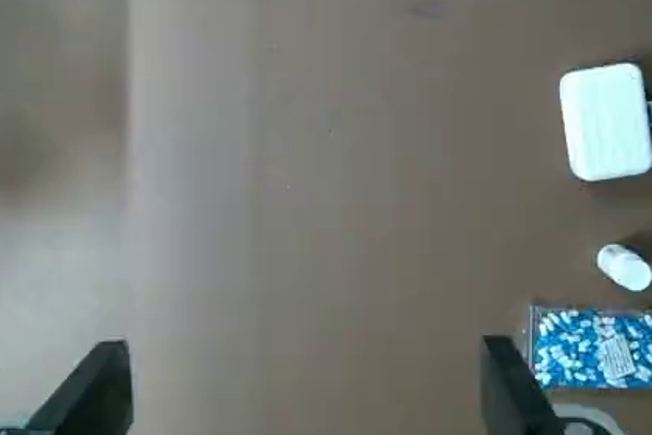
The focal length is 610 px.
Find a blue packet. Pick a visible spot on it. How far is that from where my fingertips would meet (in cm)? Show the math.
Where the fingertips would meet: at (310, 343), depth ≈ 15.6 cm
Blue packet: at (582, 348), depth ≈ 61.9 cm
Ahead = object depth − fingertip depth = 61.9 − 15.6 = 46.3 cm
Right of the fingertips ≈ 25.5 cm
Down from the fingertips ≈ 16.8 cm
Total distance = √(ahead² + right² + down²) = √(46.3² + 25.5² + 16.8²) = 55.5 cm
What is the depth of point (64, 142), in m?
0.635
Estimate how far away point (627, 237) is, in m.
0.618
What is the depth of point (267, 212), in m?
0.631
